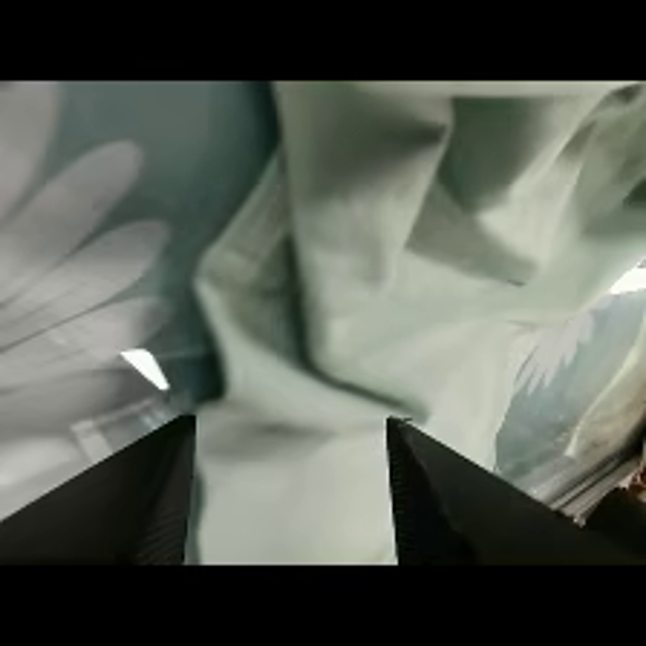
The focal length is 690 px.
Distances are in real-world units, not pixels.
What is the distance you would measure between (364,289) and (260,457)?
0.063m

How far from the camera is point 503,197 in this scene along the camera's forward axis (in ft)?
0.829

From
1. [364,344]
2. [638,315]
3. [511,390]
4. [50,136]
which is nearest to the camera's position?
[50,136]

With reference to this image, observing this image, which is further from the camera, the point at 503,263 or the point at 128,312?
the point at 503,263

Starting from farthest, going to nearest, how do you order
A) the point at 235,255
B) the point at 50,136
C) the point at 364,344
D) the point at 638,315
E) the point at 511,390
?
the point at 638,315 > the point at 511,390 > the point at 364,344 > the point at 235,255 > the point at 50,136

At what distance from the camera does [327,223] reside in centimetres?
19.3

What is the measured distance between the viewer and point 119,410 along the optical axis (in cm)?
16.7

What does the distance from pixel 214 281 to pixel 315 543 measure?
0.493 ft

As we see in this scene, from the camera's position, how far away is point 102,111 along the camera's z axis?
13.3 cm

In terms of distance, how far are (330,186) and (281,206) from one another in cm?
1.8

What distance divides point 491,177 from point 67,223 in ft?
0.518

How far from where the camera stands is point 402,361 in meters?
0.260

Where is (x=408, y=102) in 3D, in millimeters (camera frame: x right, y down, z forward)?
(30, -65, 195)

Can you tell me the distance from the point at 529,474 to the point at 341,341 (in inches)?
10.74

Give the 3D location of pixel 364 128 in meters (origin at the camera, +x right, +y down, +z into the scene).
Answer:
(0.017, -0.056, 0.187)

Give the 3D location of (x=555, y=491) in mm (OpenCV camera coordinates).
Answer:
(189, 117, 515)

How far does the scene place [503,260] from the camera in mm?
278

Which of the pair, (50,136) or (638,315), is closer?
(50,136)

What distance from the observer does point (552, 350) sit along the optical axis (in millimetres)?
369

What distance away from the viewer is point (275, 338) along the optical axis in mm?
200

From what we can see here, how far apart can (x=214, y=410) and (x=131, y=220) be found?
0.068 m

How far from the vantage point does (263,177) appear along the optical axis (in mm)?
168
